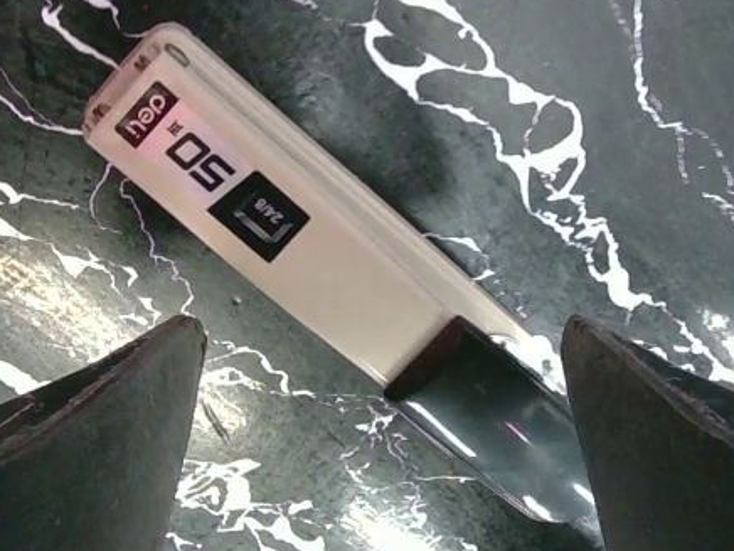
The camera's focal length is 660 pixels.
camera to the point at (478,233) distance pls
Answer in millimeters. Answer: 193 millimeters
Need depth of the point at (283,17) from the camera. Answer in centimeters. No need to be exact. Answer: 16 centimeters
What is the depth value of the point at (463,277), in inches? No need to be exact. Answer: 8 inches
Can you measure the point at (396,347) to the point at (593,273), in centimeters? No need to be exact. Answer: 9 centimeters
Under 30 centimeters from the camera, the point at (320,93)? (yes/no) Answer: yes
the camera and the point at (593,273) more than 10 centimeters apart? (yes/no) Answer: yes
